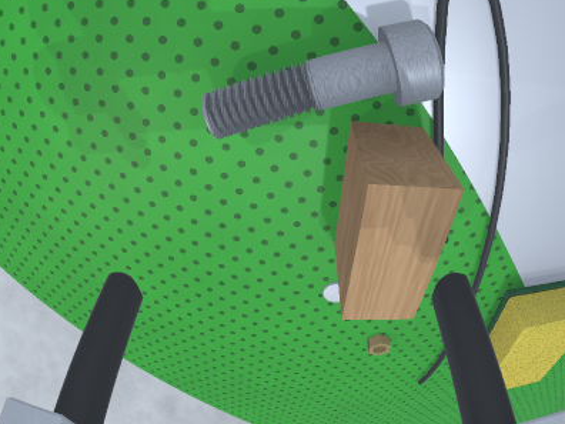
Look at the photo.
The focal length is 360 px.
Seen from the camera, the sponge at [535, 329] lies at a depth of 183 mm.
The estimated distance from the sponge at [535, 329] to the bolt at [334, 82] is 204 mm.
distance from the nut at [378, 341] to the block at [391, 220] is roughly 160 mm
